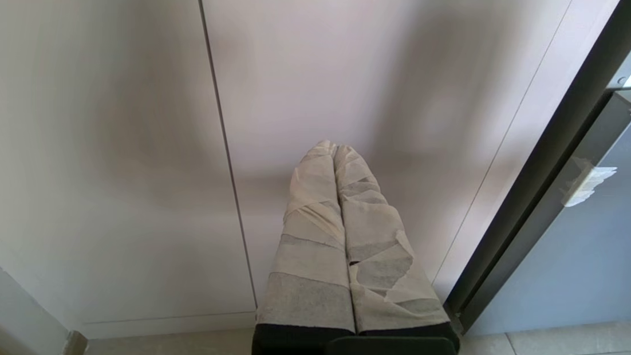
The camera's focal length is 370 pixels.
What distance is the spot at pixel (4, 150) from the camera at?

0.547 meters

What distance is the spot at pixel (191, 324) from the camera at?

1.070 meters

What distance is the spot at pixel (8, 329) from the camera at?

0.812 meters

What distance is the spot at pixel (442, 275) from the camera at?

1.013 meters

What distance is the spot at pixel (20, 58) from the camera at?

0.448 meters

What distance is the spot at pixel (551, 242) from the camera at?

0.756 meters

